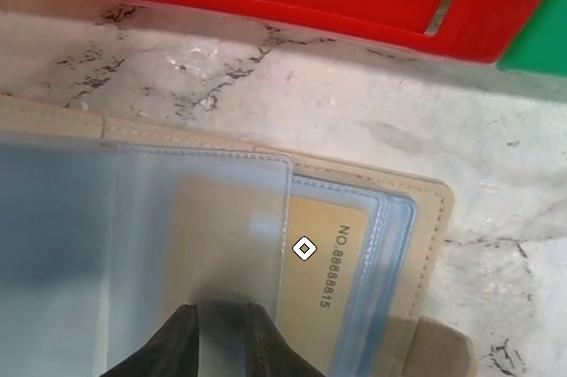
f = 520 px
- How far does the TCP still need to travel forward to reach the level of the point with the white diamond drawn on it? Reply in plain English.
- The gripper's remaining advance to be level with the point with the white diamond drawn on it is 1.6cm.
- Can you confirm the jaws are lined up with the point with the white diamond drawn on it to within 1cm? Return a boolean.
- False
